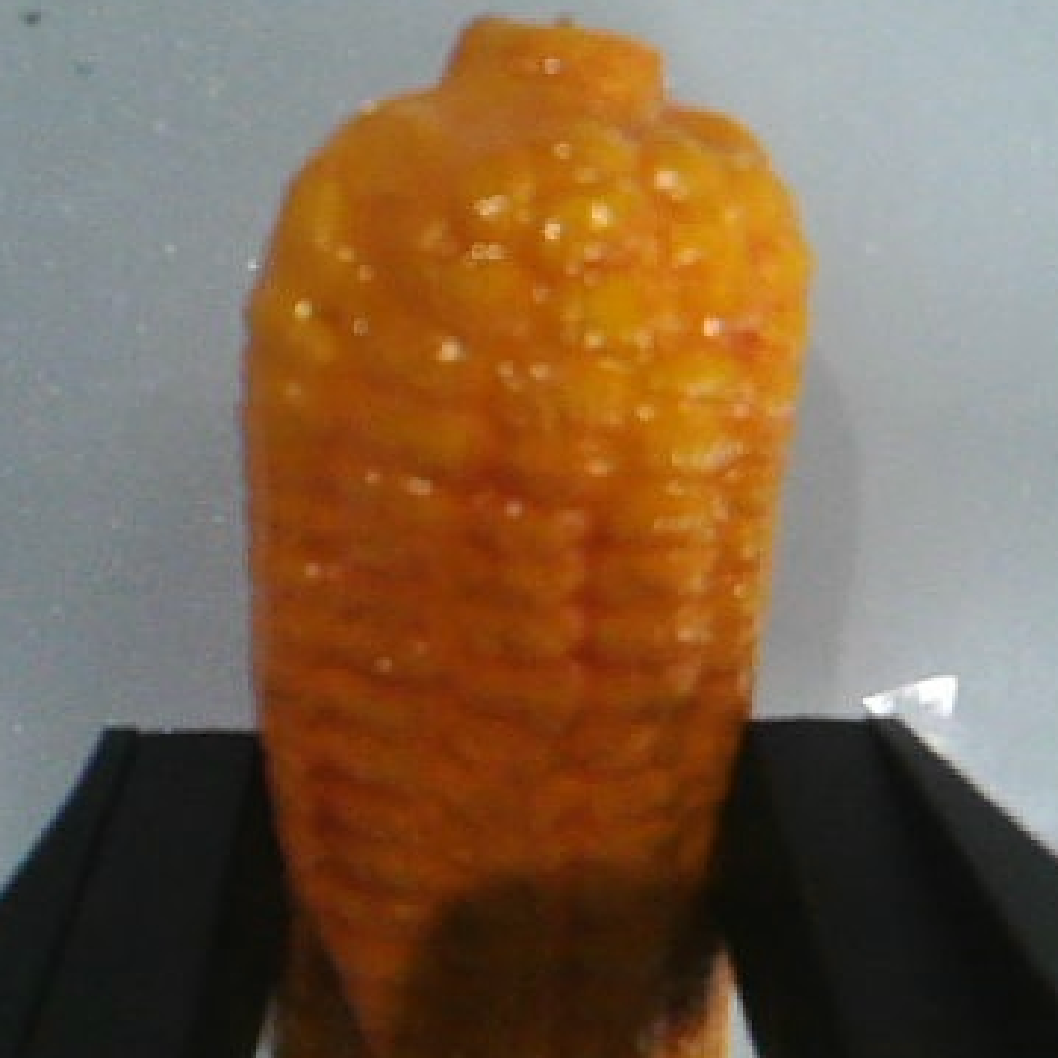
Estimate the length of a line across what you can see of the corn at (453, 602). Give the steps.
Real size: about 3.8 cm
Edges: (253, 595), (762, 615)
Size in pixels = sqrt((762 - 253)^2 + (615 - 595)^2) = 509 px
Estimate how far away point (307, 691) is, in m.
0.104
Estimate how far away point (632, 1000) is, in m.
0.109
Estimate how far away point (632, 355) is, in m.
0.096
